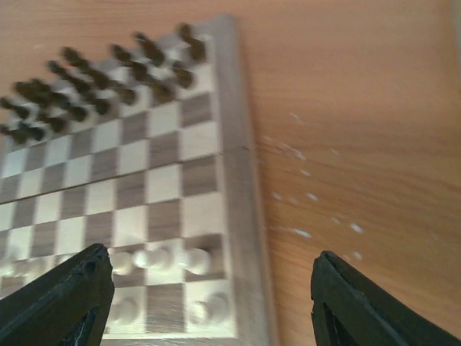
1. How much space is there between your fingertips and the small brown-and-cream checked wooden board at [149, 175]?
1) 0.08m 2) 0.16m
2) 0.16m
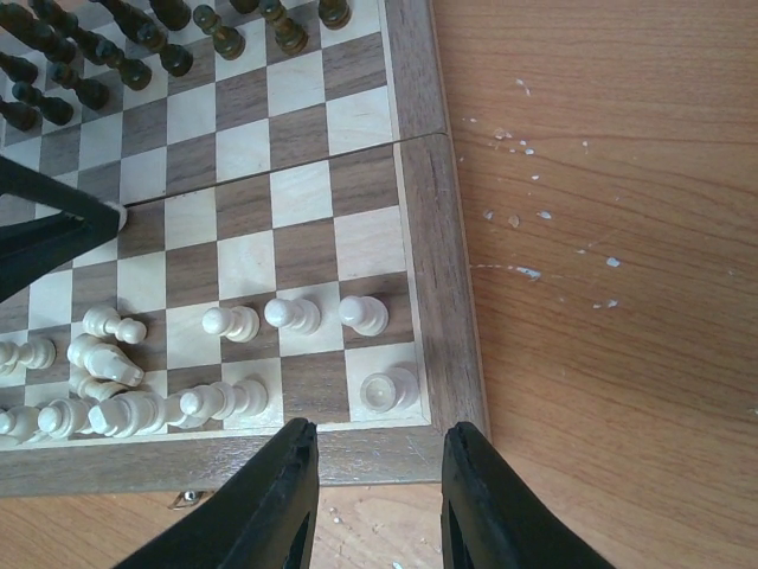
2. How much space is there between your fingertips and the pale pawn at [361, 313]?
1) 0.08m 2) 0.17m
1) 0.08m
